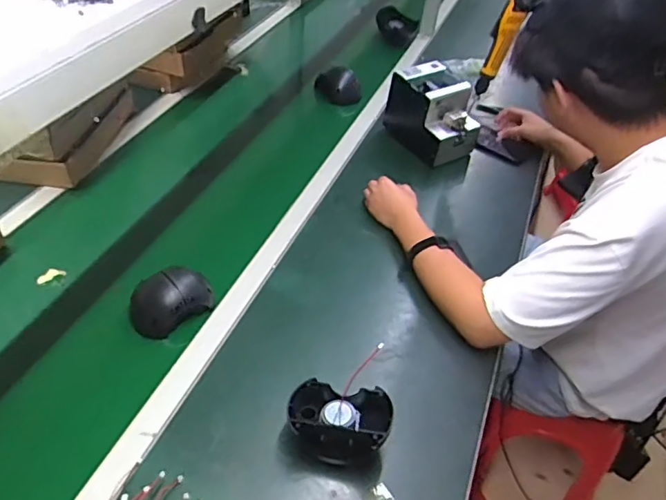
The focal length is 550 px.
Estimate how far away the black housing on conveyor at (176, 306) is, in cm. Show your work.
Endpoints: (131, 324), (206, 278)
Actual size ≈ 13.6 cm
Apparent size = √((206 − 131)² + (324 − 278)²) = 88 px
Distance = focal length × actual size ÷ apparent size = 550 × 13.6 ÷ 88 = 85.0 cm
